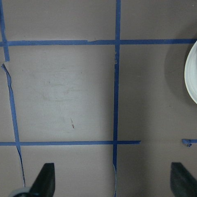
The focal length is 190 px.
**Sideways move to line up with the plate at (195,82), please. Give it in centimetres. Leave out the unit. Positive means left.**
-20.5

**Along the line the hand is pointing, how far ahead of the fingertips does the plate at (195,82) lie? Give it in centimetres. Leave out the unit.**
27.1

